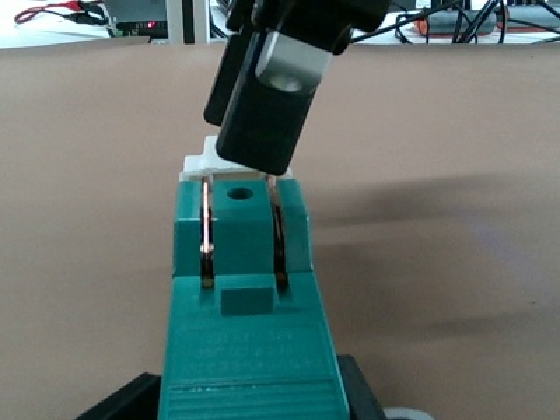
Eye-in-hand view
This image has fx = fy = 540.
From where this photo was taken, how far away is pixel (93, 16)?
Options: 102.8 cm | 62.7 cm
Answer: 62.7 cm
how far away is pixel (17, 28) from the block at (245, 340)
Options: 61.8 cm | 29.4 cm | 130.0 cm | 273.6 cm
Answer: 61.8 cm
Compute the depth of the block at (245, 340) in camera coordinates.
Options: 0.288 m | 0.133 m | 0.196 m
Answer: 0.133 m
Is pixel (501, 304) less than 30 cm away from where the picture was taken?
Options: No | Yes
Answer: Yes
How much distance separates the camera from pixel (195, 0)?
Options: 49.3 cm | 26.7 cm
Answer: 49.3 cm
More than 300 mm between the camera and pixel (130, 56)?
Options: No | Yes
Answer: Yes
